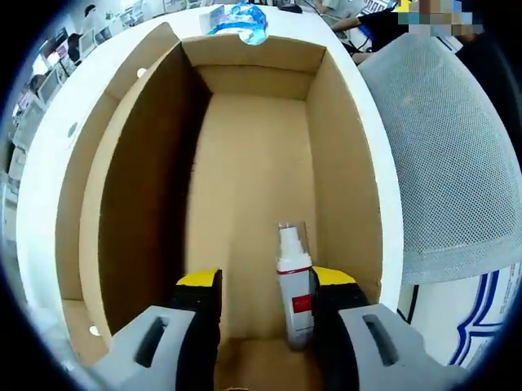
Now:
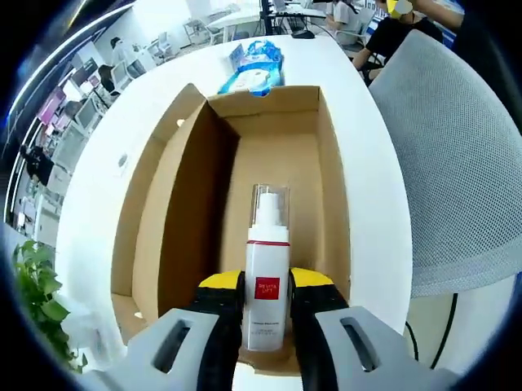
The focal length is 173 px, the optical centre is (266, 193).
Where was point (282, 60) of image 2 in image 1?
[266, 26]
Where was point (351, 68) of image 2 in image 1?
[340, 47]
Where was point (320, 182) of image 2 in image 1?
[311, 155]
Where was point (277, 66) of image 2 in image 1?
[262, 28]
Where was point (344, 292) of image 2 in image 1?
[369, 294]
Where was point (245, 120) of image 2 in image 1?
[223, 74]
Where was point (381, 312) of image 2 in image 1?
hidden
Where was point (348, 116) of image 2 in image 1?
hidden
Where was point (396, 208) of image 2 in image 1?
[387, 192]
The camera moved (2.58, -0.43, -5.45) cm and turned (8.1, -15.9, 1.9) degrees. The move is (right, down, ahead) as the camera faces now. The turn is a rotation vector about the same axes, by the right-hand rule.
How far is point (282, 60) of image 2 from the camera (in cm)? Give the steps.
In image 1: (266, 26)
Lens distortion: too large to triangulate
Depth ≈ 38.6 cm
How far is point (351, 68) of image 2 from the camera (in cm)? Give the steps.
In image 1: (340, 47)
Lens distortion: too large to triangulate
Depth ≈ 34.2 cm
